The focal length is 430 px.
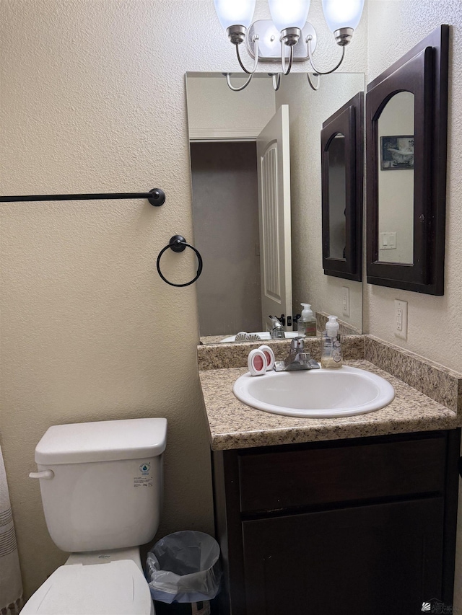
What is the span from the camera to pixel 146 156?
1437 mm

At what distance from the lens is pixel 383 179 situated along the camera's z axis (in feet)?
4.47

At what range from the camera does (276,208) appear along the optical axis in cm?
149

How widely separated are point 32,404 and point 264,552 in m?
0.94

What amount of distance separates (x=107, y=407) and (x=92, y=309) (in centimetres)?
36

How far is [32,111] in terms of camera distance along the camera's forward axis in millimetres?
1379

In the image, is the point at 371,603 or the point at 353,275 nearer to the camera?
the point at 371,603

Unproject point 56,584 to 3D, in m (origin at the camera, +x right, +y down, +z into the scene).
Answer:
(-0.48, 0.77, 1.18)

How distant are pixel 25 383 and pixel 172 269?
65 centimetres

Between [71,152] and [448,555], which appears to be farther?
[71,152]

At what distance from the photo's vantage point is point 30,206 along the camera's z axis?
4.64ft

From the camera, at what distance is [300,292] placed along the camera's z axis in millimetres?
1520

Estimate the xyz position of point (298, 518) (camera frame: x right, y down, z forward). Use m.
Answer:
(0.16, 0.51, 1.02)

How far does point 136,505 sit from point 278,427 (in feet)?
2.12

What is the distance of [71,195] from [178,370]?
70cm

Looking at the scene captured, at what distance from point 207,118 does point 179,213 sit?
1.08 ft

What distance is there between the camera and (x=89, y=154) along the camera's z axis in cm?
141

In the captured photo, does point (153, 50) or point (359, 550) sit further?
point (153, 50)

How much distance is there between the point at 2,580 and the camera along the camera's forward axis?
56.8 inches

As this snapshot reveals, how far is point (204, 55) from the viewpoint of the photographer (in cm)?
142

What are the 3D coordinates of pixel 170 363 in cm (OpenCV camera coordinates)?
(-22, 20, 154)
